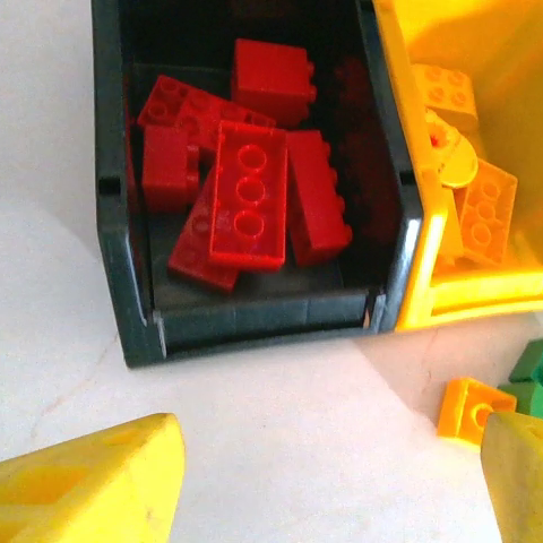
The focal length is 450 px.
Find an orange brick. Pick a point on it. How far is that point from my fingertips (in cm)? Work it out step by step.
Where the fingertips would meet: at (332, 436), depth ≈ 9.4 cm
Orange brick: at (472, 401), depth ≈ 22.9 cm
Forward = object depth − fingertip depth = 22.9 − 9.4 = 13.5 cm
Right of the fingertips ≈ 7.4 cm
Down from the fingertips ≈ 3.3 cm
Straight-line distance = √(forward² + right² + down²) = √(13.5² + 7.4² + 3.3²) = 15.7 cm
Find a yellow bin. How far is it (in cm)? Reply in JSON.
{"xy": [542, 130], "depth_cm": 25.7}
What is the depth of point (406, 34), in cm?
25.8
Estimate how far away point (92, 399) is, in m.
0.196
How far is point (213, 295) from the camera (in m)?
0.221
